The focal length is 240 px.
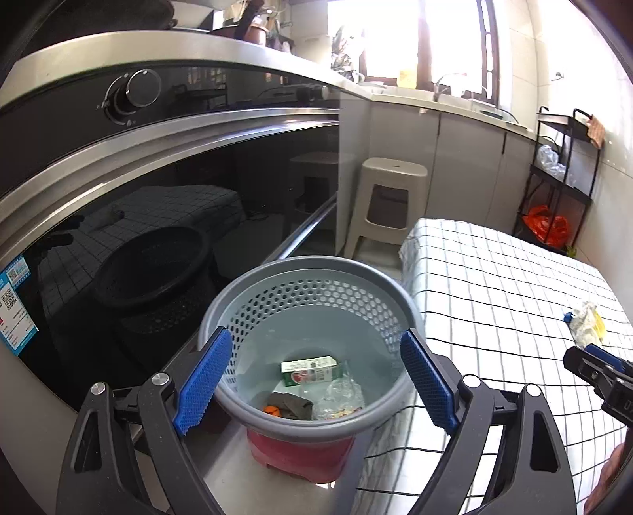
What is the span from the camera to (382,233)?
1006 mm

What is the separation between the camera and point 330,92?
1.834 feet

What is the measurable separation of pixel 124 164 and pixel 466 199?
1340mm

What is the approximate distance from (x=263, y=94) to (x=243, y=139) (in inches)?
3.80

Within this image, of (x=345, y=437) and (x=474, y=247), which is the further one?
(x=474, y=247)

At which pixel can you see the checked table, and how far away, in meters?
(494, 297), 0.320 meters

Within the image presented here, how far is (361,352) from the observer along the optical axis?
0.41 m

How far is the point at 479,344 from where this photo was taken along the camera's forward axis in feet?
0.83

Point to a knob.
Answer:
(134, 92)

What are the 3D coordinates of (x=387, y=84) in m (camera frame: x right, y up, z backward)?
(0.523, 1.340, -1.383)

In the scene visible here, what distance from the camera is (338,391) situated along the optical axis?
430 millimetres

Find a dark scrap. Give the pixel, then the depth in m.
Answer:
(290,406), 0.381 m

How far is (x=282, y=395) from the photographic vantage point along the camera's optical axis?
41.0 cm

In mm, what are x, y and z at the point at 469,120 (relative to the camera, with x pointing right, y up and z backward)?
(735, 696, -837)

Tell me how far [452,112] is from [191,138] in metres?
1.15

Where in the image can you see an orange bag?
(545,227)

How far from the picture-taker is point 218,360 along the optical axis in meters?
0.09

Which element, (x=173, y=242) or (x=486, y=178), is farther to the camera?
(x=486, y=178)

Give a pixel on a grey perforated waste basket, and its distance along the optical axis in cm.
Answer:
(309, 277), 38.3 cm

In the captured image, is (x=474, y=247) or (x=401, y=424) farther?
(x=474, y=247)

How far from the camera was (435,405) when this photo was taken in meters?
0.07

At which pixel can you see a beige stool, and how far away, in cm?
(388, 197), 92.3 cm

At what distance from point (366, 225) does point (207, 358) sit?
3.255 feet
